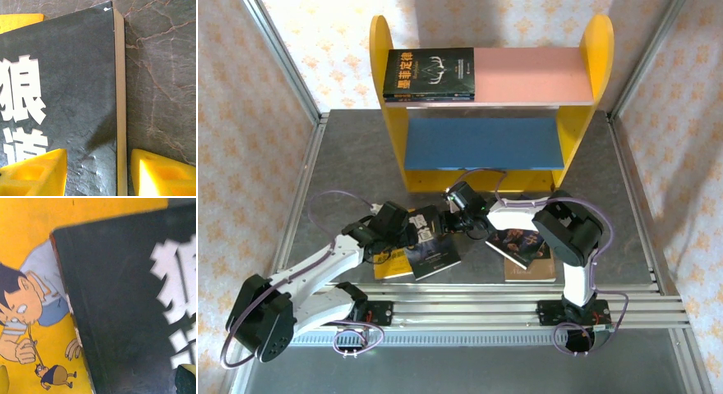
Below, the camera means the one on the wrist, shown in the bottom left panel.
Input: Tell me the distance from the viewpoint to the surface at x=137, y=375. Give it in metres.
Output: About 0.109 m.
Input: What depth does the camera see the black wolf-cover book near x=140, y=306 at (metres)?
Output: The depth is 0.108 m.
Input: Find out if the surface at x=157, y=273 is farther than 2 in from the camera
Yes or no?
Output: yes
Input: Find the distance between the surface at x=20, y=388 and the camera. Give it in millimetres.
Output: It's roughly 114 mm from the lens.
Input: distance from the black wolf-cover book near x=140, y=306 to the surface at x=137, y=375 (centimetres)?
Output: roughly 3.8 cm
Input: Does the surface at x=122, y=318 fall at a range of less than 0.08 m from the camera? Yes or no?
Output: no
